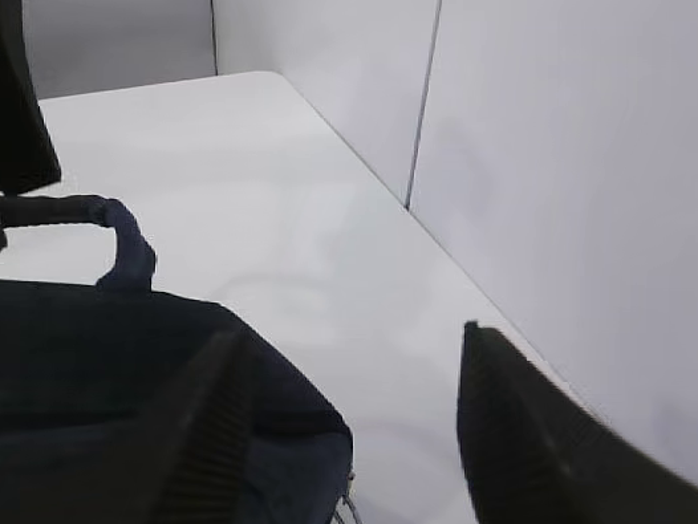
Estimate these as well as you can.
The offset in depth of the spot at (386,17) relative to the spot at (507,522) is 45.5 centimeters.
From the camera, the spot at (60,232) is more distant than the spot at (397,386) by 9.7 centimeters.
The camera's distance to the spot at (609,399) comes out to 42.7 centimeters.
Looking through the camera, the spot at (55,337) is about 23.4 centimeters away.
